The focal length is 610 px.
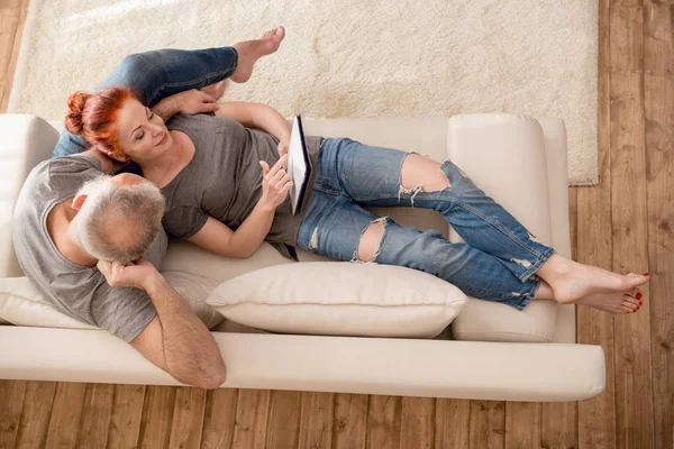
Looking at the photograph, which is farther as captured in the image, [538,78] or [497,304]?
[538,78]

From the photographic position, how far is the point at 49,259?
148 cm

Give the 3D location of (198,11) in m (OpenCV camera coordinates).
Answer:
(-0.60, -0.93, 2.64)

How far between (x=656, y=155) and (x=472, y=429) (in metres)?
1.26

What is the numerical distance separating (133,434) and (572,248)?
1.71m

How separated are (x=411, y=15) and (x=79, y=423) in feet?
6.73

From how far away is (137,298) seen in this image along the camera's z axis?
146 cm

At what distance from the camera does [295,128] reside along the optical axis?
1576mm

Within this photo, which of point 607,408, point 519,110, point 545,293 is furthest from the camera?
point 519,110

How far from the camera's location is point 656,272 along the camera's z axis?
7.14ft

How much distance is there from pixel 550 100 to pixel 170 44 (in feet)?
5.26

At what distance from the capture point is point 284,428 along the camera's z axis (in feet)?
6.83

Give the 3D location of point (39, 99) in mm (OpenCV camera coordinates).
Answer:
(-1256, -530, 2559)

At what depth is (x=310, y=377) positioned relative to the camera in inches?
55.3

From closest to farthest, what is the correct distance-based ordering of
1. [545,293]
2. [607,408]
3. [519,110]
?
[545,293] < [607,408] < [519,110]

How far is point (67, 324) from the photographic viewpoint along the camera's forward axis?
1.50 m

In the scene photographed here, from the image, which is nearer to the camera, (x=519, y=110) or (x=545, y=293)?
(x=545, y=293)

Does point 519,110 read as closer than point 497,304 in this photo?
No

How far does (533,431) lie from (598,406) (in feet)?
0.77

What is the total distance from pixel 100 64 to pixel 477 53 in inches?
62.7

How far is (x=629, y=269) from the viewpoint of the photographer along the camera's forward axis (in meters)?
2.21

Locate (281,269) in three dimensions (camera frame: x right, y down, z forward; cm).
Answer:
(-14, 12, 155)

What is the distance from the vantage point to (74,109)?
1634 millimetres
